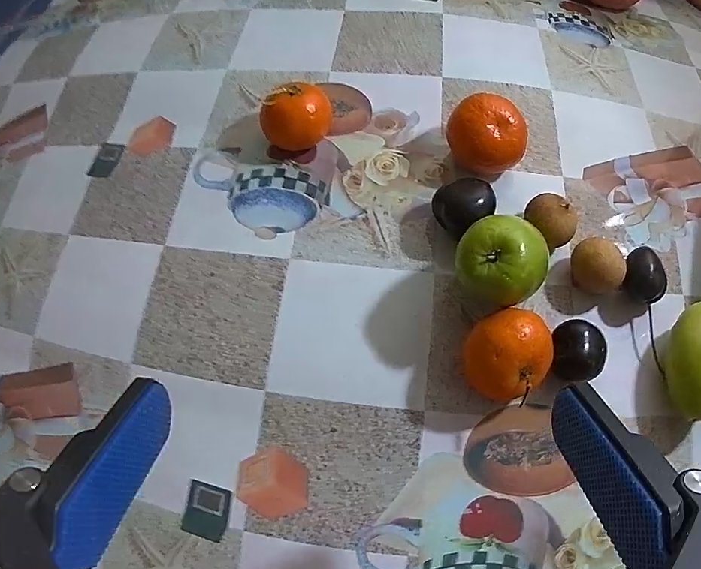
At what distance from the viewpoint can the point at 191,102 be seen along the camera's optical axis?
255 millimetres

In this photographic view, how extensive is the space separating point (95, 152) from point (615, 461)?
295 millimetres

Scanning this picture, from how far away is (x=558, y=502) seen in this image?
165 mm

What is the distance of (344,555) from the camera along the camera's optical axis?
16.4 centimetres

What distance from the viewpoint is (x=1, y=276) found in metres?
0.220

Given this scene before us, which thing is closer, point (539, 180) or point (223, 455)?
point (223, 455)

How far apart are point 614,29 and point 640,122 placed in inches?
3.79

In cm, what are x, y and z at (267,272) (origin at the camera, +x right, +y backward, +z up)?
(-3.8, -21.2, 0.5)

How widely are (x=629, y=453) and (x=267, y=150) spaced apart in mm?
219

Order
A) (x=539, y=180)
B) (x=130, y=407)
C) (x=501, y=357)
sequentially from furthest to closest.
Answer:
(x=539, y=180) → (x=501, y=357) → (x=130, y=407)

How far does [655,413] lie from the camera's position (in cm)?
17.5

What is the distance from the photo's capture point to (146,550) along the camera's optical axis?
0.545 feet

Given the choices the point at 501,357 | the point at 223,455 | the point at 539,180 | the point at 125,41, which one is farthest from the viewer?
the point at 125,41

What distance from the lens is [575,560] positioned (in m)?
0.154

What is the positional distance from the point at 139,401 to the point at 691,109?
343 millimetres

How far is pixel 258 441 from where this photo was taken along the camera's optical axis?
184 millimetres

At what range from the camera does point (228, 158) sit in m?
0.238

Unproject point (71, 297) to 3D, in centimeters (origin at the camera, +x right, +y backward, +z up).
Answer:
(-14.8, -21.3, -1.0)

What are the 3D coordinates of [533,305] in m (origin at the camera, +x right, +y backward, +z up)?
(0.083, -0.199, -0.011)

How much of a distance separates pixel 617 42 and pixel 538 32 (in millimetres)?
66

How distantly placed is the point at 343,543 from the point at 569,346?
0.121 metres
